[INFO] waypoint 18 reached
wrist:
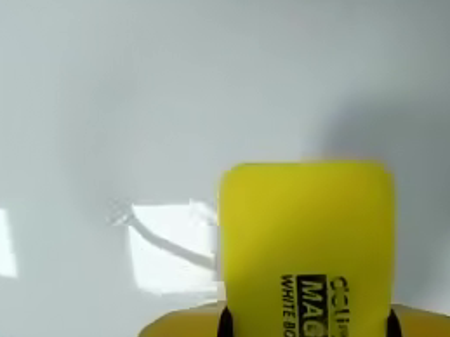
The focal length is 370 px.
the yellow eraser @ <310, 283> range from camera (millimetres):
88
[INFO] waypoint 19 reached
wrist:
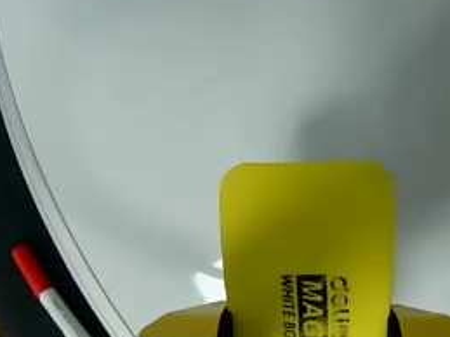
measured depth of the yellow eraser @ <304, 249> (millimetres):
93
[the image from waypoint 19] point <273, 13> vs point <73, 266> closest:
point <273, 13>
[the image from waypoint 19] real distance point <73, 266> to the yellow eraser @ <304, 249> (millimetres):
181
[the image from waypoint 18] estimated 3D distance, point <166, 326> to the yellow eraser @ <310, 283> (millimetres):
39
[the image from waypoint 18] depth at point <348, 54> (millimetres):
168
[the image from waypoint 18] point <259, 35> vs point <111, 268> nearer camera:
point <259, 35>
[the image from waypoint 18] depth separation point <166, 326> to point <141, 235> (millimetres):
112
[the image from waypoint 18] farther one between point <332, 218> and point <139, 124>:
point <139, 124>
